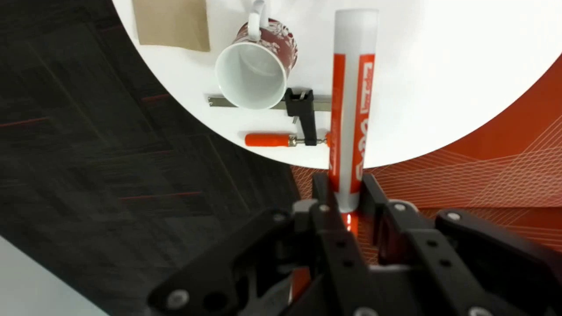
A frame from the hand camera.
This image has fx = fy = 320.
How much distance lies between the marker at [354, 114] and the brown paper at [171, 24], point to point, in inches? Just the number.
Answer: 16
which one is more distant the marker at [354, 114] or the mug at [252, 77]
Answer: mug
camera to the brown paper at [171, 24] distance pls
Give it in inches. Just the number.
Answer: 18
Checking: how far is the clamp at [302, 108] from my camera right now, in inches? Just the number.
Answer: 19
